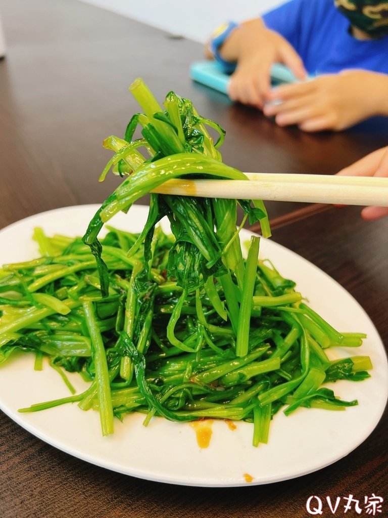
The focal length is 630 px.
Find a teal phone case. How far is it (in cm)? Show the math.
Location: (223, 79)
Edges: (191, 74), (294, 76)
Size in pixels = sqrt((294 - 191)^2 + (76 - 74)^2) = 103 px
Physical size: about 14.0 cm
Distance = focal length * physical size / size in pixels = 630 * 14.0 / 103 = 85.6 cm
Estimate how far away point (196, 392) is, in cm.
47.1
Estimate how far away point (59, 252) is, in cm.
53.5
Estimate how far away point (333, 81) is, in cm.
76.5
